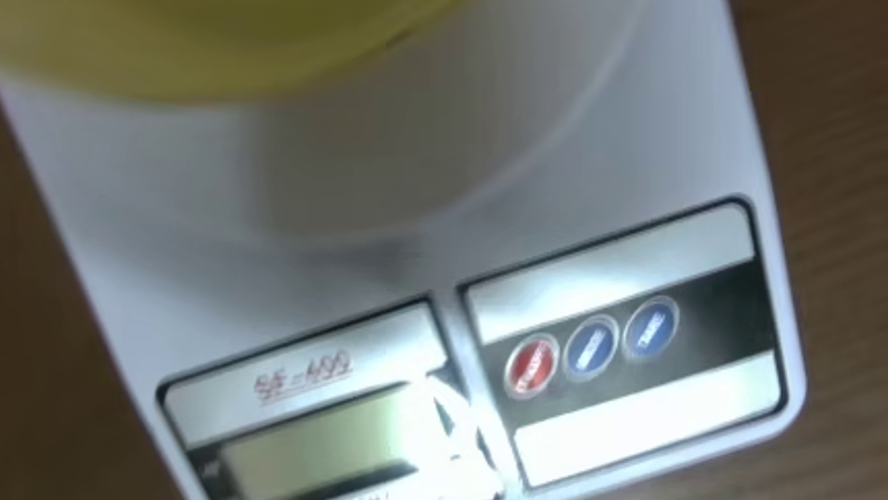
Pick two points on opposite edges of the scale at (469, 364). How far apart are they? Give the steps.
True size ≈ 15.1 cm
Opposite edges: (108, 341), (766, 181)
Size in the image = √((766 - 108)² + (341 - 181)²) = 677 px
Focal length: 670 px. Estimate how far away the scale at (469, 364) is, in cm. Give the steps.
Depth = focal length · true size / size in the image = 670 · 15.1 / 677 = 14.9 cm
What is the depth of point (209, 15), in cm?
11.8
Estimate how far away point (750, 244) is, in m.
0.151
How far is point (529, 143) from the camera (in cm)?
14.2
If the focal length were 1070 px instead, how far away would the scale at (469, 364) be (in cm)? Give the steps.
Depth = focal length · true size / size in the image = 1070 · 15.1 / 677 = 23.9 cm
